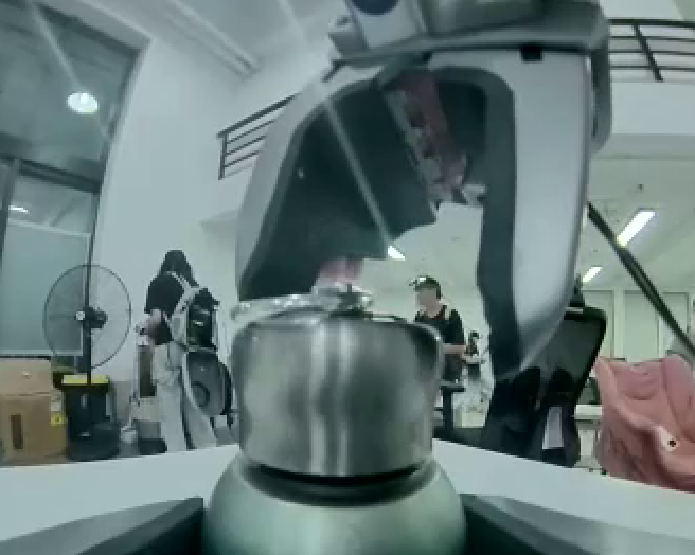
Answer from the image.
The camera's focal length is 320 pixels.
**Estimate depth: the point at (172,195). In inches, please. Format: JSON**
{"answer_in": 129.0}

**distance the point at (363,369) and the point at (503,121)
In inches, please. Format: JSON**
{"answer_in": 2.8}

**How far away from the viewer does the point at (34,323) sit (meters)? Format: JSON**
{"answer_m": 2.160}

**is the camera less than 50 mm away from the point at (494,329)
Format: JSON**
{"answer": false}

